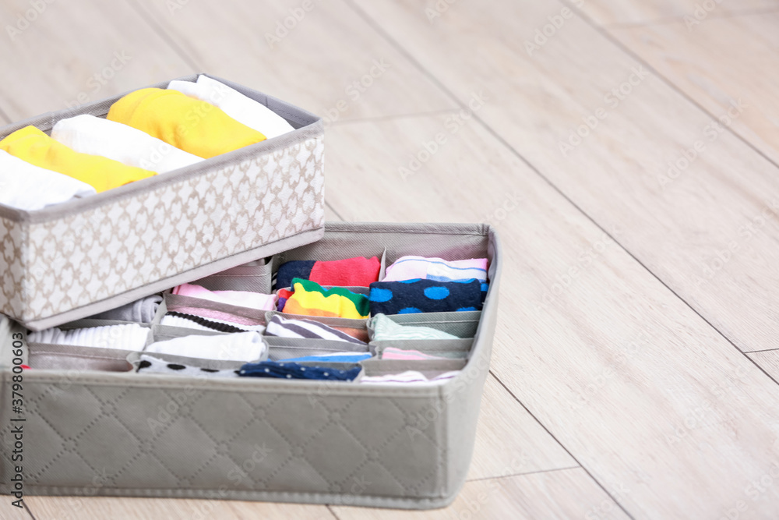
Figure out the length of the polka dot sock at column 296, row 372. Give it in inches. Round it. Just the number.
4

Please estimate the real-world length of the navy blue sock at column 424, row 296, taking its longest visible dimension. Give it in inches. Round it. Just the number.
4

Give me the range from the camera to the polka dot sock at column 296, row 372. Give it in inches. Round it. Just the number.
43

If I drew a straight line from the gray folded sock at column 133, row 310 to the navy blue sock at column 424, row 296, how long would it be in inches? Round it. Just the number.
10

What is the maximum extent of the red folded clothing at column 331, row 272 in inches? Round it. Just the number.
4

